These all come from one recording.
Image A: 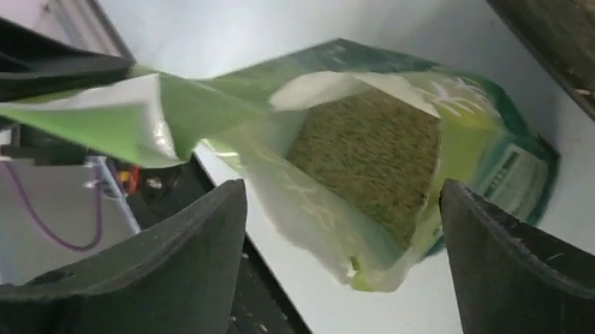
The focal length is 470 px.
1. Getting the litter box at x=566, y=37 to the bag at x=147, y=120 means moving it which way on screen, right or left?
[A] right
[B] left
[B]
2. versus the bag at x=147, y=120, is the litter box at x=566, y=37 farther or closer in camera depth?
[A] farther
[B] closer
[A]
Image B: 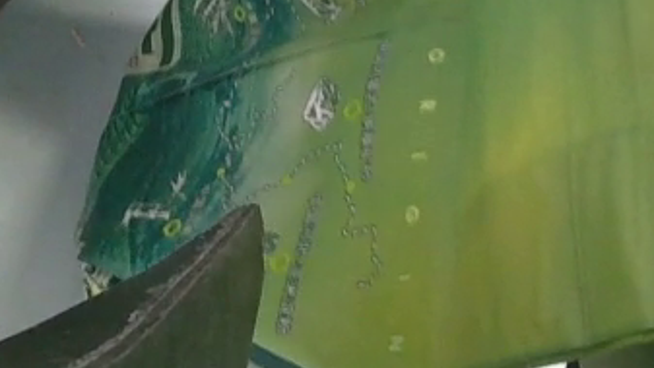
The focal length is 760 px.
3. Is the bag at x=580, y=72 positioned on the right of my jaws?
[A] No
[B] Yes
[B]
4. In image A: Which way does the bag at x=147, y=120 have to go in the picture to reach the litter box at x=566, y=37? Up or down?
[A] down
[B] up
[B]
